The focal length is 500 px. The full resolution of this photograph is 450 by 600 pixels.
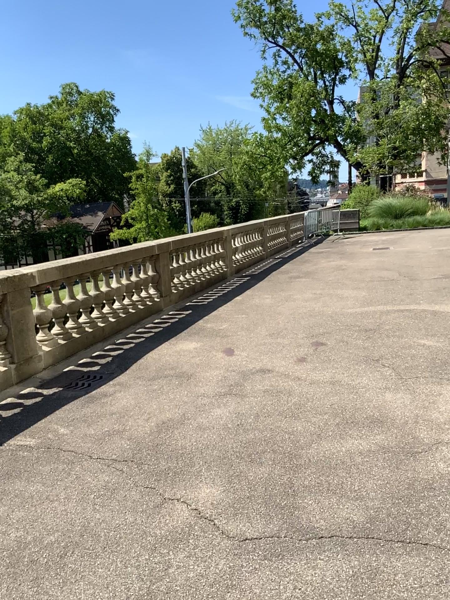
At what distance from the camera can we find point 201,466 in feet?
9.80

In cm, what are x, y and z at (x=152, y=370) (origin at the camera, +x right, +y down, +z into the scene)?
(-72, 77, 500)

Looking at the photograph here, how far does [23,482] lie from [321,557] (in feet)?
5.91

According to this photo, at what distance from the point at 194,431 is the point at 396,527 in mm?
1539

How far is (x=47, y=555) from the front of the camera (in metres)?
2.33

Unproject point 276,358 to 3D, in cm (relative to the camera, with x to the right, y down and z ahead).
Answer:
(51, 64, 487)

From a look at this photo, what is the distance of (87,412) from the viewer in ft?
13.1

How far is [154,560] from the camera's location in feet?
7.31

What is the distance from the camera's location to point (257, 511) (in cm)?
252

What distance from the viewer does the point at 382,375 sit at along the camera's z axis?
13.4 feet

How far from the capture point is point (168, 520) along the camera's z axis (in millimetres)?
2500

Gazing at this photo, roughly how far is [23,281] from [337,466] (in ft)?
11.6

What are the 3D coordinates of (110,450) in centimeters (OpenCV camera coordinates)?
(-75, 103, 328)

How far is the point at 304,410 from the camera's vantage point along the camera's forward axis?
3625 mm

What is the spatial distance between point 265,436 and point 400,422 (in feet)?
2.93

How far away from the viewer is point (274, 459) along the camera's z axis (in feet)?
9.82

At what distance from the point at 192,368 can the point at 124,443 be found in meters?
1.62

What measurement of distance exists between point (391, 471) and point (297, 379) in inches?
60.7
